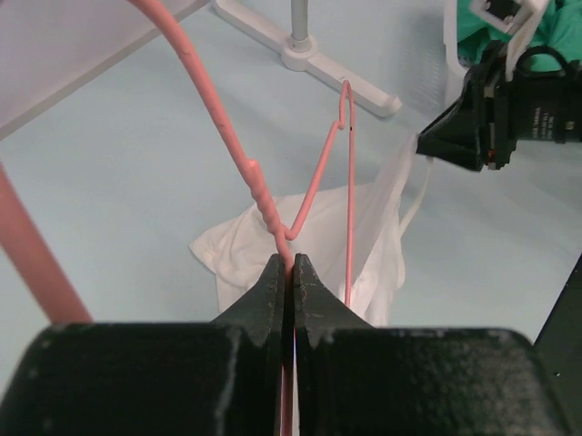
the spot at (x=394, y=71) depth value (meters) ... 0.575
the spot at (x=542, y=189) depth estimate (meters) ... 0.493
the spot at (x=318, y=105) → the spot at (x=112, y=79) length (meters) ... 0.323
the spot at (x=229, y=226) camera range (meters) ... 0.448
